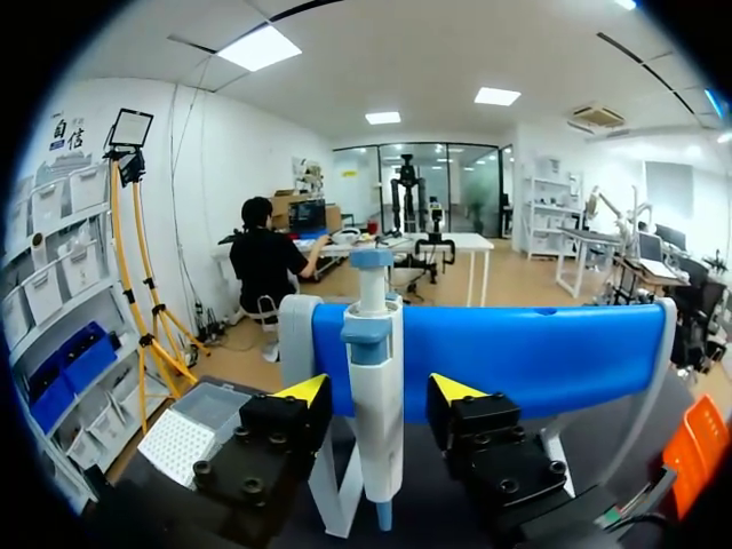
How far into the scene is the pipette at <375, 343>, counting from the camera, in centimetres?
From the lens, the pipette at <375, 343> is about 9.1 centimetres away.

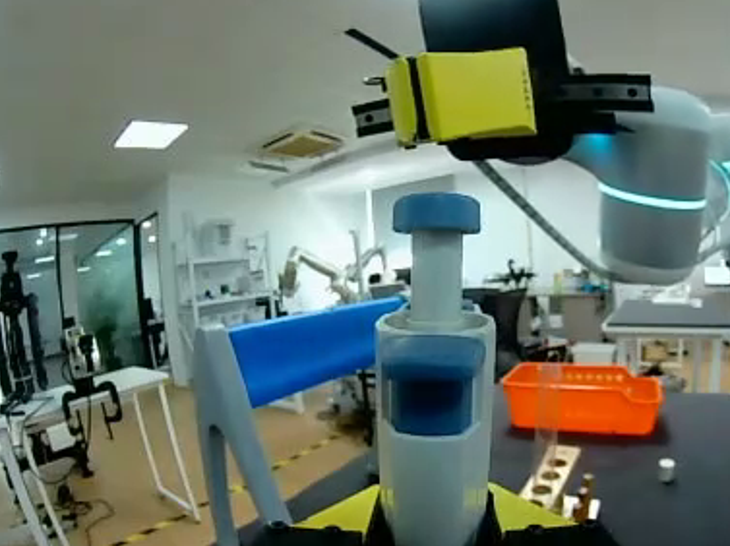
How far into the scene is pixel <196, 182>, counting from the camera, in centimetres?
From the lens, pixel <196, 182> is about 489.2 centimetres away.

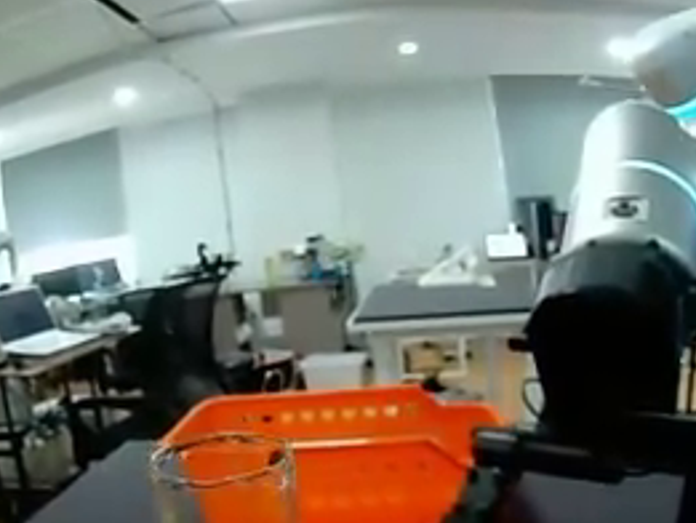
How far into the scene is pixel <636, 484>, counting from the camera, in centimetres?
From the lens, pixel <636, 484> is about 46.6 centimetres away.

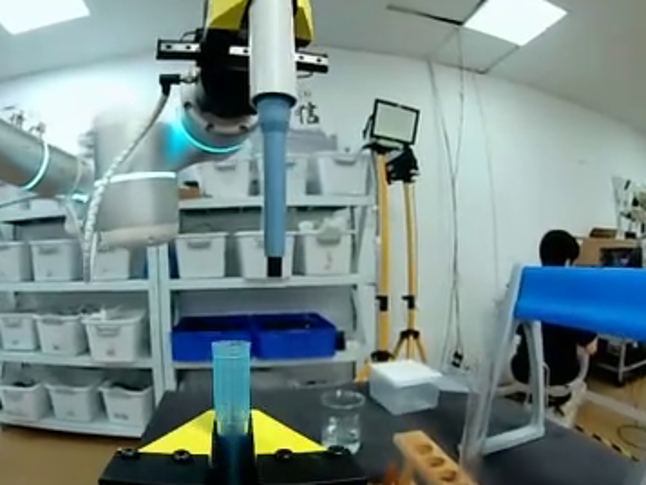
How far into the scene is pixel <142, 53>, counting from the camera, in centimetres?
From the lens, pixel <142, 53> is about 236.9 centimetres away.

